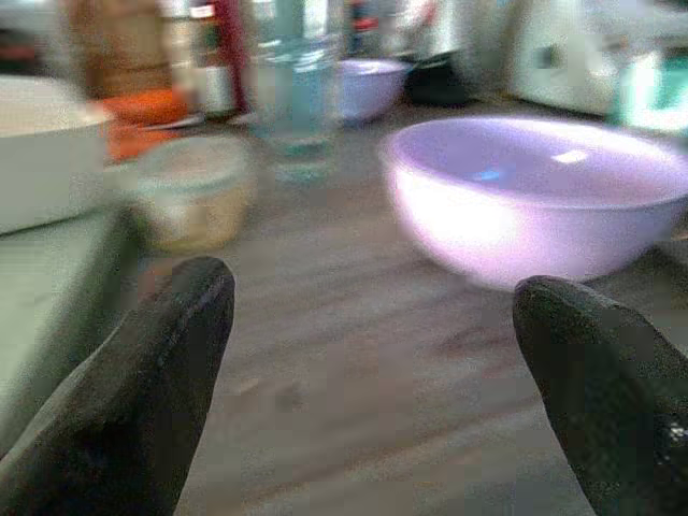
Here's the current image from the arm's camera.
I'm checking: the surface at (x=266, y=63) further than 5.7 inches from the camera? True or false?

True

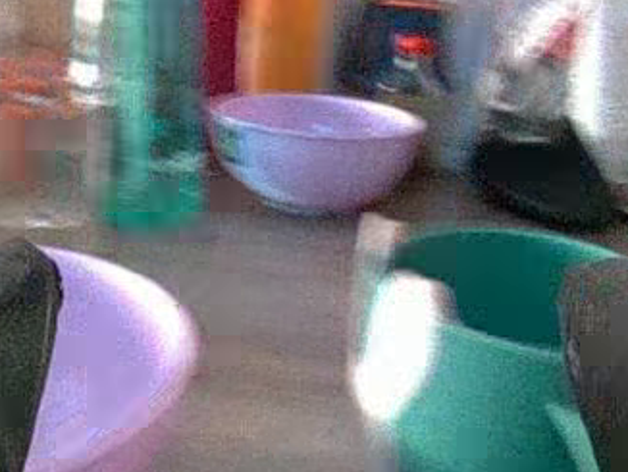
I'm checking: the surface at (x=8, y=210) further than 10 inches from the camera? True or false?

True

